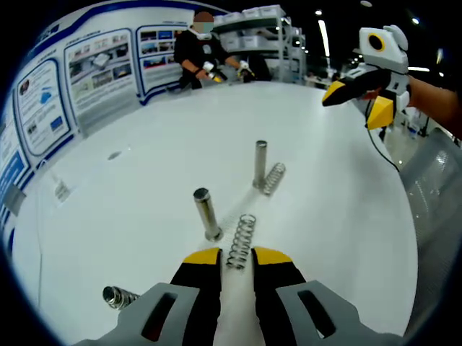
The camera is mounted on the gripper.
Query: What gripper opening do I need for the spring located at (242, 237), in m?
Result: about 0.016 metres
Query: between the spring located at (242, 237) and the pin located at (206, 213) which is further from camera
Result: the spring
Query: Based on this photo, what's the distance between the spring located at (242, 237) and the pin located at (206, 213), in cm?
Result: about 4.7 centimetres
